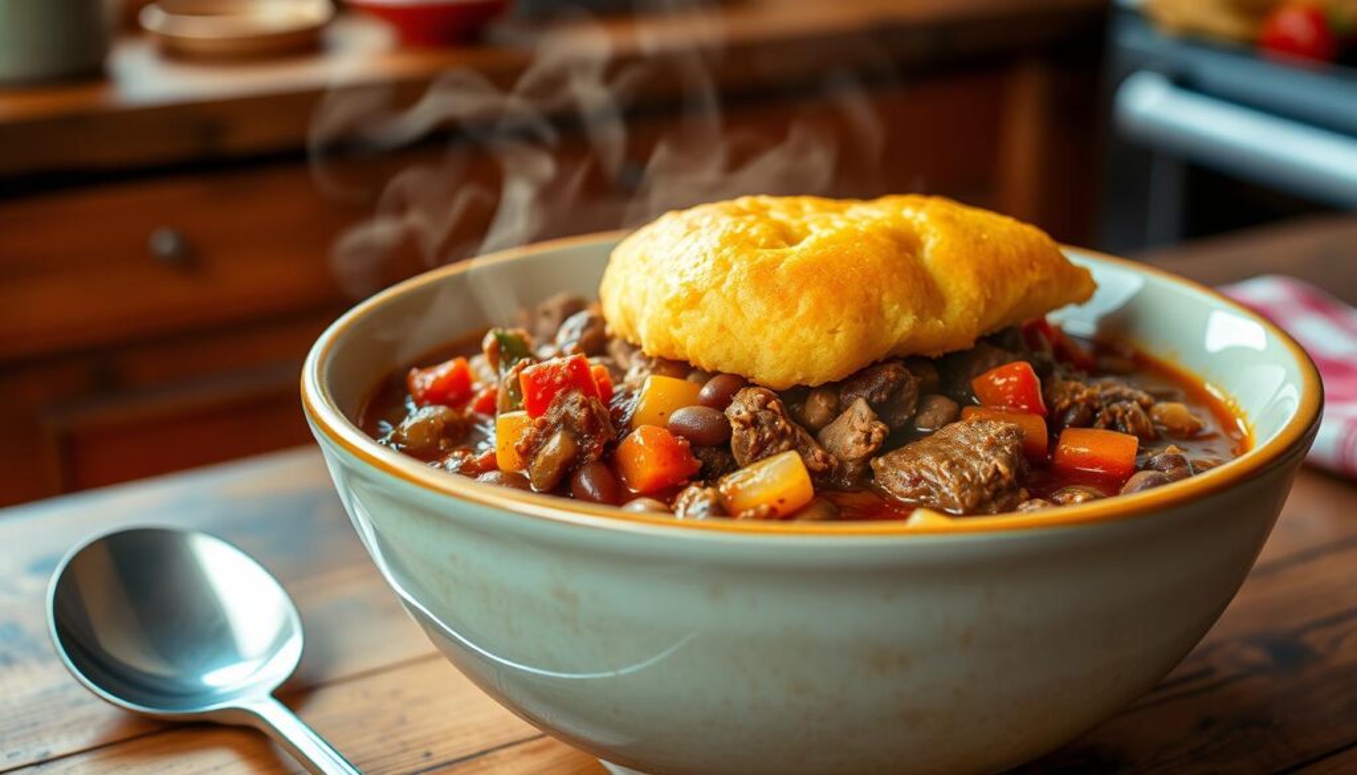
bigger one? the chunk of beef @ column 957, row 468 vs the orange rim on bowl the orange rim on bowl
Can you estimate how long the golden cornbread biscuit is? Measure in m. 0.090 meters
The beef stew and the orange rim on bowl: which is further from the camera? the beef stew
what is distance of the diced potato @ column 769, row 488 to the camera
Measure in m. 0.381 meters
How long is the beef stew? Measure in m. 0.164 meters
